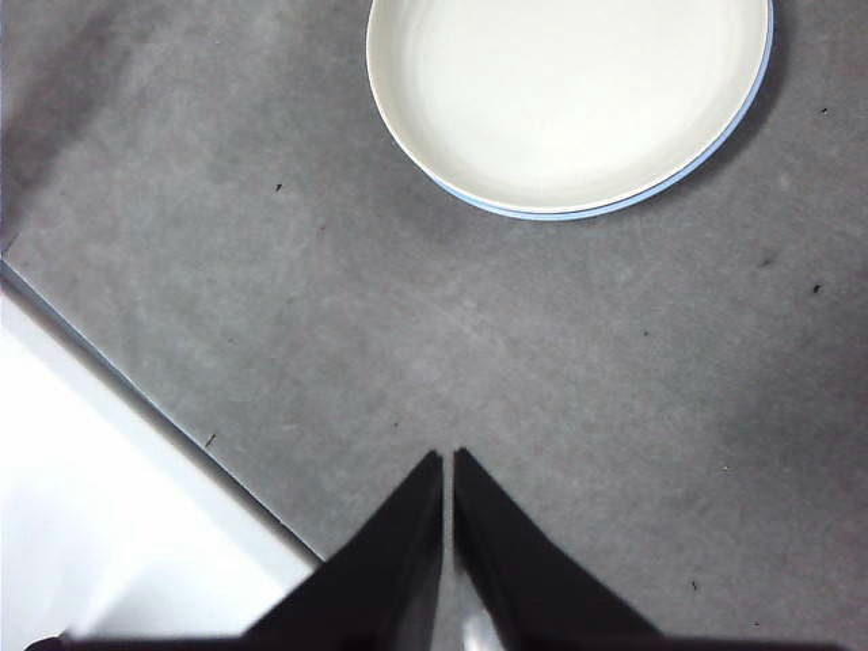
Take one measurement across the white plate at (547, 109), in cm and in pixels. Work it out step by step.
True size ~ 18.4 cm
Edge pixels: (379, 109), (746, 109)
Size in pixels = 746 - 379 = 367 px
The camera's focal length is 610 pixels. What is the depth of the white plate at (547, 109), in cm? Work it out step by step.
Depth = focal length * true size / size in pixels = 610 * 18.4 / 367 = 30.6 cm
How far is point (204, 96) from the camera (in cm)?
40.9
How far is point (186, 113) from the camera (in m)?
0.411
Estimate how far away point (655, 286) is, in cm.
30.6
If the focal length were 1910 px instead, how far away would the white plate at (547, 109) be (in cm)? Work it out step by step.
Depth = focal length * true size / size in pixels = 1910 * 18.4 / 367 = 95.8 cm
